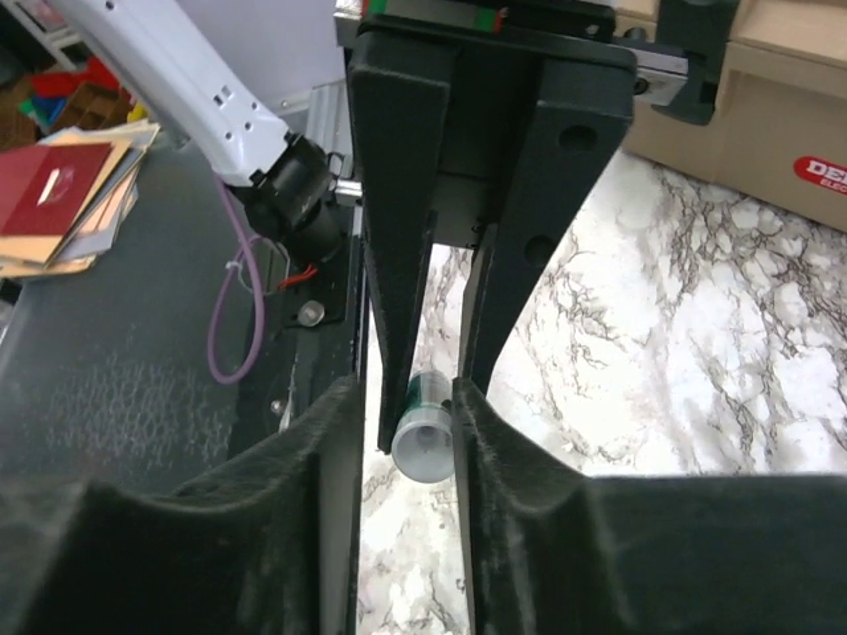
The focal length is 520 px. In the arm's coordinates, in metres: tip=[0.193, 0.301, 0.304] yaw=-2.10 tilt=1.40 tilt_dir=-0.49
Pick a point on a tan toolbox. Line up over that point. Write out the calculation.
Tan toolbox: at (772, 144)
Where the gripper would land: (416, 400)
Error right in the picture ~ 0.232 m
Error up in the picture ~ 0.259 m
Picture right, in the arm's axes = (cos(yaw), sin(yaw)) = (cos(-2.10), sin(-2.10)) = (-0.505, -0.863)
Picture up, in the arm's axes = (-sin(yaw), cos(yaw)) = (0.863, -0.505)
Move = error right * picture right + error up * picture up = 0.232 * (-0.505, -0.863) + 0.259 * (0.863, -0.505) = (0.106, -0.331) m
Goal = tip + move = (0.193, 0.301) + (0.106, -0.331) = (0.299, -0.030) m
Distance to move = sqrt(0.106**2 + (-0.331)**2) = 0.348 m
Lined up to begin with (within 0.02 m)? 0.348 >= 0.02, so no
